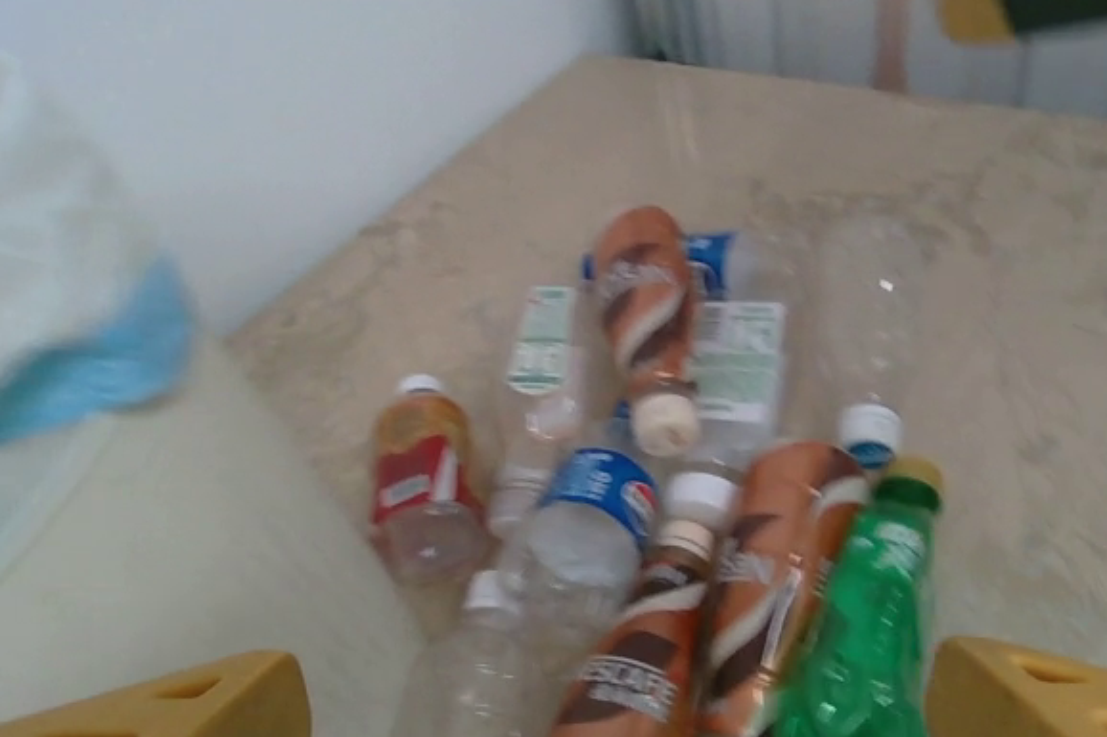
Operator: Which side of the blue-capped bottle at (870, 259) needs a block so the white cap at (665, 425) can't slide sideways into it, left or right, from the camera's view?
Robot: left
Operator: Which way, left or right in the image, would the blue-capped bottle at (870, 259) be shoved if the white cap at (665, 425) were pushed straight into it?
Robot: right
